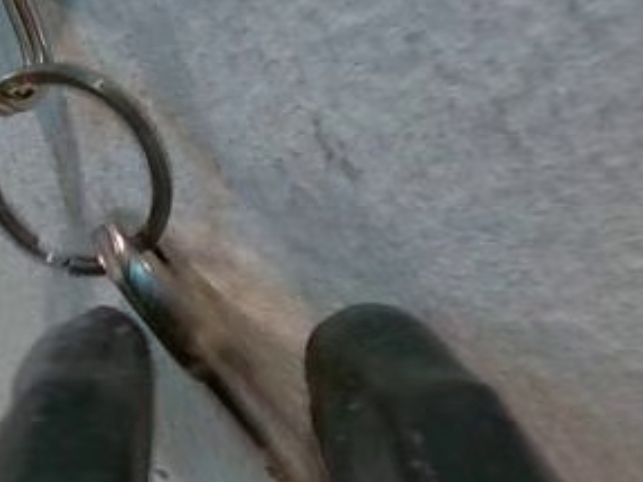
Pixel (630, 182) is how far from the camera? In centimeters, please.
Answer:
8.8
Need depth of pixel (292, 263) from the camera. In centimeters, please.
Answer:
11.2
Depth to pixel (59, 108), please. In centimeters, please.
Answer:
11.7
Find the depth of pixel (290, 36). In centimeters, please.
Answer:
9.8
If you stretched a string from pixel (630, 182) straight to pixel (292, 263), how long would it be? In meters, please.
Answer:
0.040
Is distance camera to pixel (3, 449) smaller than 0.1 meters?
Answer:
Yep
